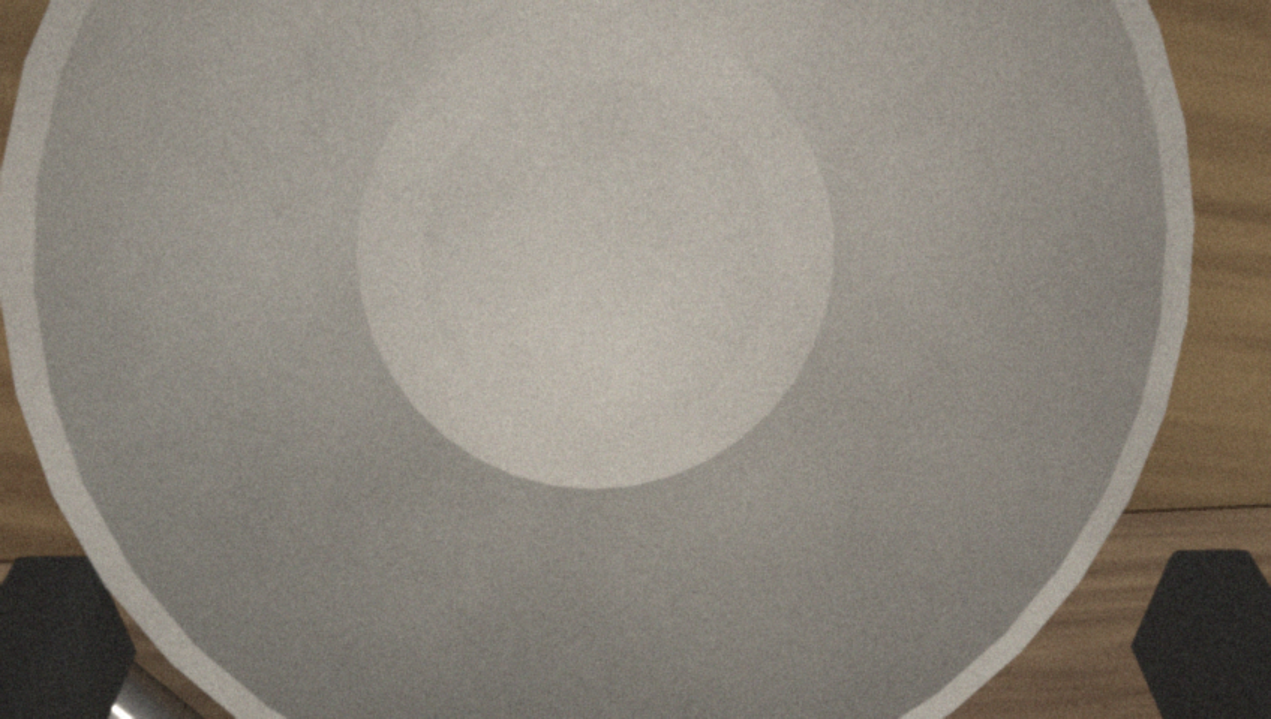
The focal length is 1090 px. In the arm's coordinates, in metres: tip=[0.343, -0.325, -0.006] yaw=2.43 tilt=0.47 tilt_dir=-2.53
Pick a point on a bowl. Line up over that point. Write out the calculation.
Bowl: pixel (594, 340)
Going straight down, the gripper lands at: (600, 485)
Gap right in the image ≈ -0.001 m
Gap up in the image ≈ 0.019 m
Image right, in the arm's axes = (cos(yaw), sin(yaw)) = (cos(2.43), sin(2.43)) = (-0.757, 0.653)
Image up, in the arm's axes = (-sin(yaw), cos(yaw)) = (-0.653, -0.757)
Move = gap right × image right + gap up × image up = -0.001 × (-0.757, 0.653) + 0.019 × (-0.653, -0.757) = (-0.012, -0.015) m
New position = tip + move = (0.343, -0.325) + (-0.012, -0.015) = (0.331, -0.340) m
Distance to move = √((-0.012)² + (-0.015)²) = 0.019 m
Already lined up (within 0.02 m)? 0.019 < 0.02, so yes
